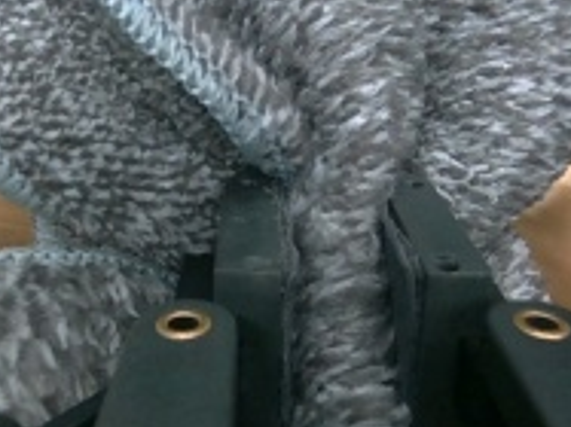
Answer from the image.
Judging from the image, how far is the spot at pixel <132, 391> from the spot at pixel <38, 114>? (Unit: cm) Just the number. 4.8
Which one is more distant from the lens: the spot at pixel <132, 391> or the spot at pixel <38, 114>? spot at pixel <38, 114>
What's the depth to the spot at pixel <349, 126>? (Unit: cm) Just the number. 9.2
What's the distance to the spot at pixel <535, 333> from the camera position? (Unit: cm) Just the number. 7.1
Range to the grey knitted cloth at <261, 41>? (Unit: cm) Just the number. 9.3
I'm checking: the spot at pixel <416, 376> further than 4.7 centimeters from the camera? yes
